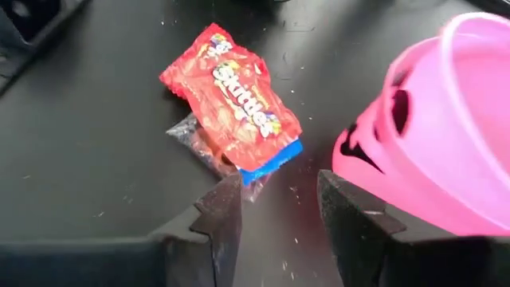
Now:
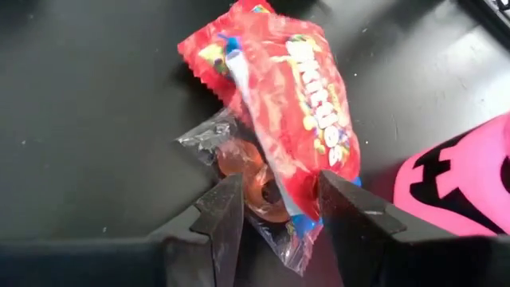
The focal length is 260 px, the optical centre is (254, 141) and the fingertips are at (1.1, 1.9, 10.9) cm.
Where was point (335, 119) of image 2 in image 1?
[260, 106]
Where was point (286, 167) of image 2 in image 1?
[229, 145]
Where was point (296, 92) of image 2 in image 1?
[225, 99]
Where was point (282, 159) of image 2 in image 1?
[225, 140]
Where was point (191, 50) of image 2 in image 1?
[168, 78]
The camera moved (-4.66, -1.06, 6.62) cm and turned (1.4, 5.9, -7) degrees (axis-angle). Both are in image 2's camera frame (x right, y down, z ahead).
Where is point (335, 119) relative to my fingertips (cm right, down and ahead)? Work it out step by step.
In image 1: (260, 106)
Lens distortion: small
Corrected for the turn = (260, 106) rotated by (-1.4, -5.9, 7) degrees = (237, 112)
Parallax in x = 237 - 335 = -98 px
Pixels from centre = 237 - 254 = -17 px
Depth = (focal length × move right - pixels from centre × move ahead) / parallax = (260 × (-4.66) - (-17) × 6.62) / (-98) = (-1211.6 - (-112.54)) / (-98) = -1099.06 / (-98) = 11.2 cm
Right of the camera = (x - centre x) × depth / focal length = (335 - 254) × 11.2 / 260 = 3.5 cm
Down from the camera = (y - centre y) × depth / focal length = (119 - 141) × 11.2 / 260 = -0.9 cm
From the fingertips = (right, down, depth) - fingertips = (3.5, -0.9, 11.2) - (1.1, 1.9, 10.9) = (2.4, -2.8, 0.3) cm
Between the fingers? no
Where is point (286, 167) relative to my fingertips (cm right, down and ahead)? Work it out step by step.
In image 1: (229, 145)
Lens distortion: small
Corrected for the turn = (229, 145) rotated by (-1.4, -5.9, 7) degrees = (201, 147)
Parallax in x = 201 - 286 = -85 px
Pixels from centre = 201 - 254 = -53 px
Depth = (focal length × move right - pixels from centre × move ahead) / parallax = (260 × (-4.66) - (-53) × 6.62) / (-85) = (-1211.6 - (-350.86)) / (-85) = -860.74 / (-85) = 10.1 cm
Right of the camera = (x - centre x) × depth / focal length = (286 - 254) × 10.1 / 260 = 1.2 cm
Down from the camera = (y - centre y) × depth / focal length = (167 - 141) × 10.1 / 260 = 1.0 cm
From the fingertips = (right, down, depth) - fingertips = (1.2, 1.0, 10.1) - (1.1, 1.9, 10.9) = (0.1, -0.9, -0.8) cm
Between the fingers? maybe
